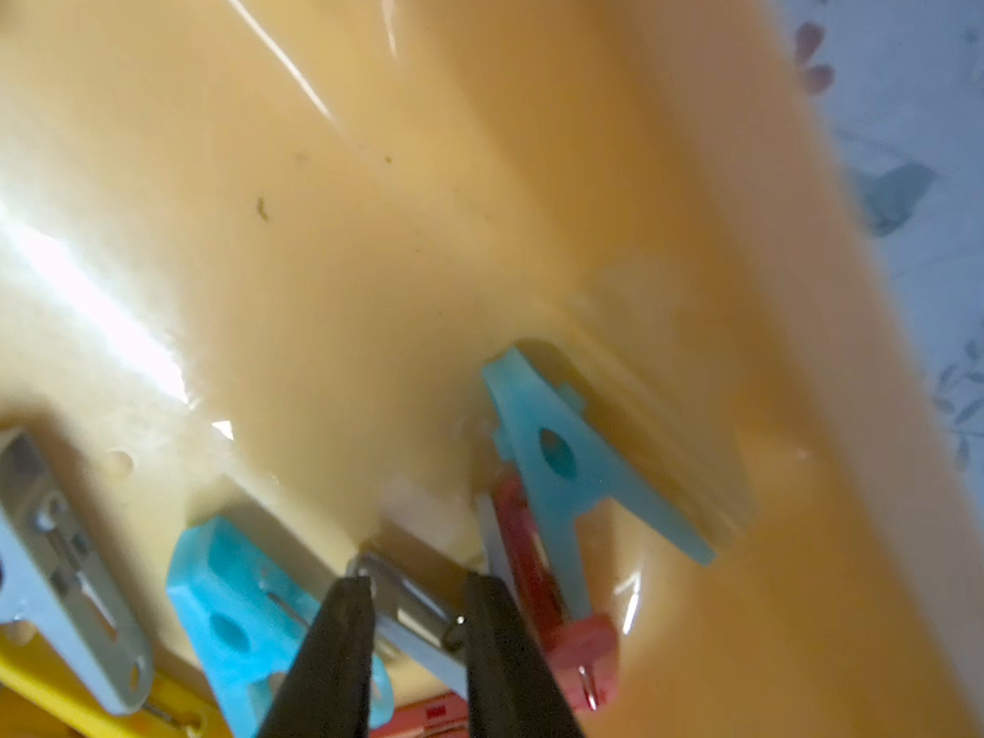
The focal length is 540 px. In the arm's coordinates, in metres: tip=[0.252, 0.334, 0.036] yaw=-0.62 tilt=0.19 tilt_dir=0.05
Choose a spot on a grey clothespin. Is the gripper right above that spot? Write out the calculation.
Grey clothespin: at (15, 558)
Spot straight below the gripper: (409, 548)
Offset right in the image ≈ -0.062 m
Offset up in the image ≈ 0.018 m
Image right, in the arm's axes = (cos(yaw), sin(yaw)) = (cos(-0.62), sin(-0.62)) = (0.814, -0.581)
Image up, in the arm's axes = (-sin(yaw), cos(yaw)) = (0.581, 0.814)
Move = offset right · image right + offset up · image up = -0.062 · (0.814, -0.581) + 0.018 · (0.581, 0.814) = (-0.040, 0.051) m
New position = tip + move = (0.252, 0.334) + (-0.040, 0.051) = (0.212, 0.385) m
Length of the move = √((-0.040)² + 0.051²) = 0.065 m
Lined up (within 0.02 m)? 0.065 ≥ 0.02, so no
